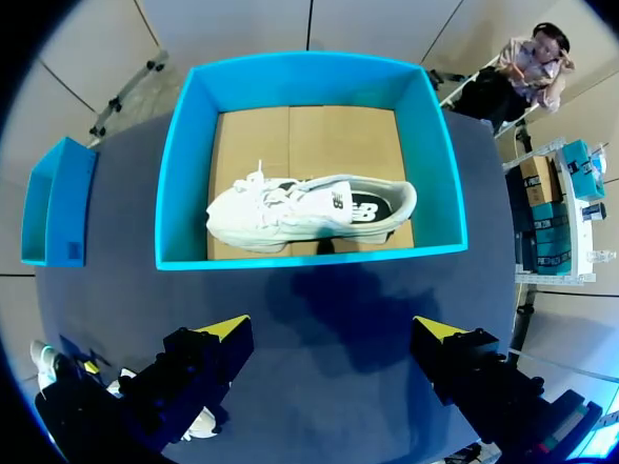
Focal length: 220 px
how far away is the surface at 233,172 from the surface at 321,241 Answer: 19.5 cm.
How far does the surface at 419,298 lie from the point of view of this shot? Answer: 34.9 cm.
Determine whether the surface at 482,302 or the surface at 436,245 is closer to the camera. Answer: The surface at 436,245.
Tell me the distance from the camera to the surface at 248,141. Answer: 36.8 cm.
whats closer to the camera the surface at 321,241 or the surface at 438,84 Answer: The surface at 321,241.
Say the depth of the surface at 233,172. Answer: 36.1 cm.
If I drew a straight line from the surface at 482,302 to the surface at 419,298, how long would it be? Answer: 17.6 cm.
